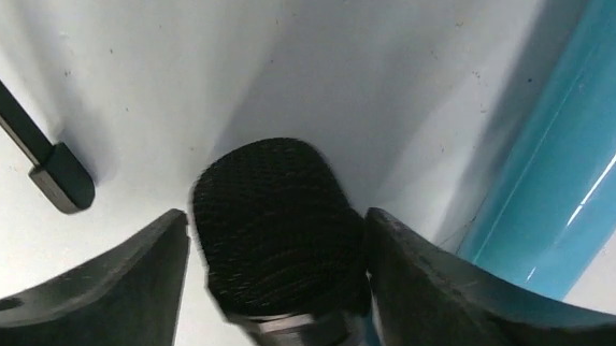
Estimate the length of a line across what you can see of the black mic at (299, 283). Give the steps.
Physical size ≈ 4.1 cm
Opposite edges: (213, 296), (365, 274)
Apparent size = √((365 − 213)² + (296 − 274)²) = 154 px
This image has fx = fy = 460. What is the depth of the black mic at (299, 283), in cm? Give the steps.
Depth = focal length × physical size ÷ apparent size = 460 × 4.1 ÷ 154 = 12.2 cm
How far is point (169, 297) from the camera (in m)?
0.12
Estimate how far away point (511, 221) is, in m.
0.13
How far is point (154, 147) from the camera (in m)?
0.15
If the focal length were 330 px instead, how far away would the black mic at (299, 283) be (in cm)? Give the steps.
Depth = focal length × physical size ÷ apparent size = 330 × 4.1 ÷ 154 = 8.8 cm
